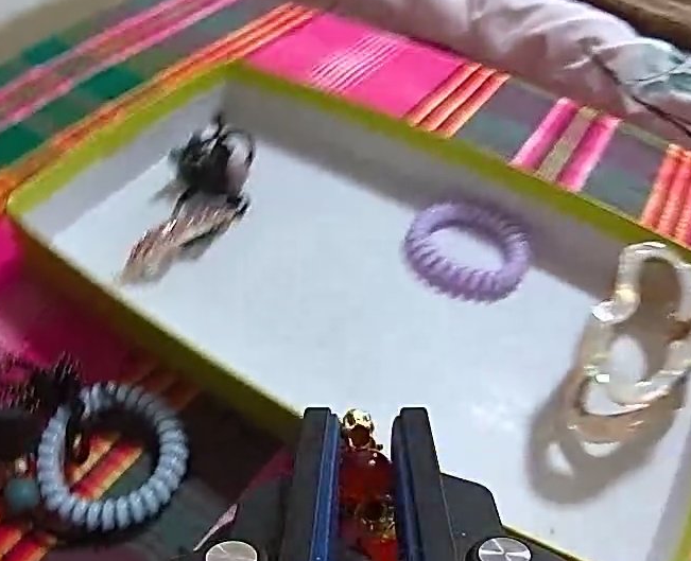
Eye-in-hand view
Q: Depth to point (344, 178), please.
A: The camera is separated from point (344, 178) by 0.311 m.
Q: Is the gap between the camera and point (543, 171) smaller than 0.7 m? Answer yes or no.
A: Yes.
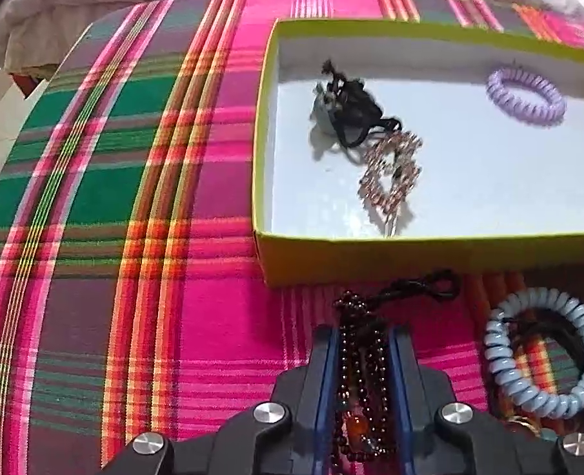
Q: Depth to point (46, 399), please.
A: The camera is separated from point (46, 399) by 0.127 m.
Q: Is the gap between the camera and point (562, 421) smaller than 0.05 m? Answer yes or no.
A: No.
